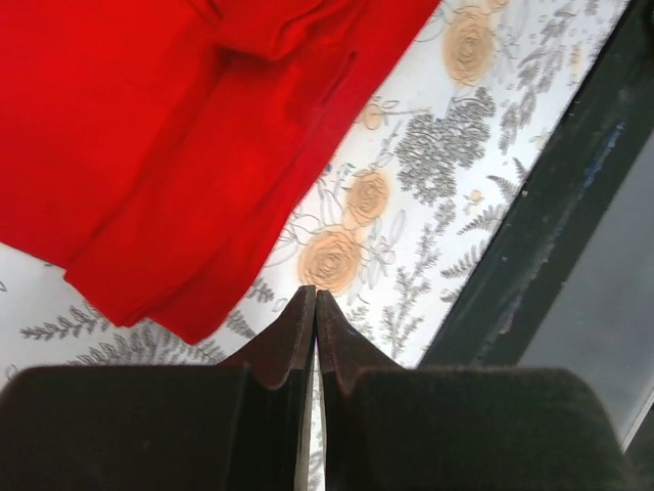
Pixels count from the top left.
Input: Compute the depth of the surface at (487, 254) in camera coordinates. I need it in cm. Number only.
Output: 29.2
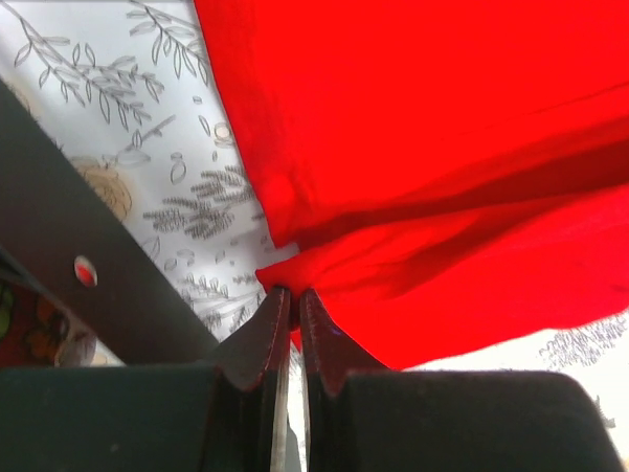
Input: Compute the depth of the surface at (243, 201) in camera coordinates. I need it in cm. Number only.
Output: 16.4
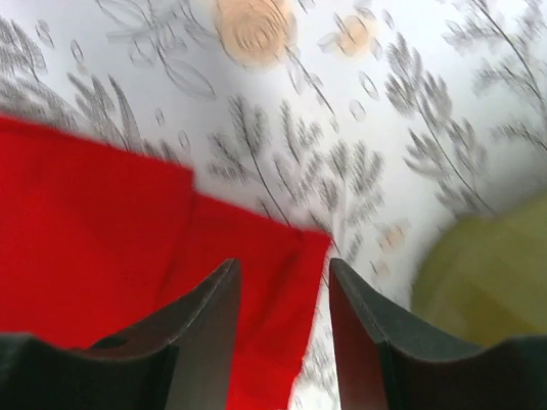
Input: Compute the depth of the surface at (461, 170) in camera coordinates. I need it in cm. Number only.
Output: 19.9
